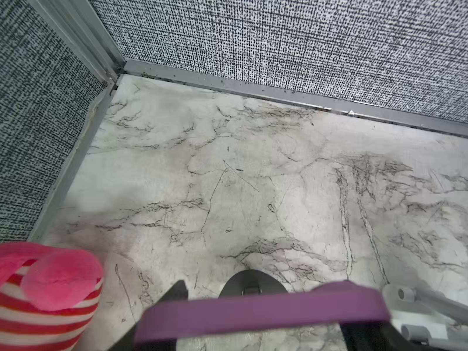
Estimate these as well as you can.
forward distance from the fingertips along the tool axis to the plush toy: 33 mm.
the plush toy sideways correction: Left by 149 mm.
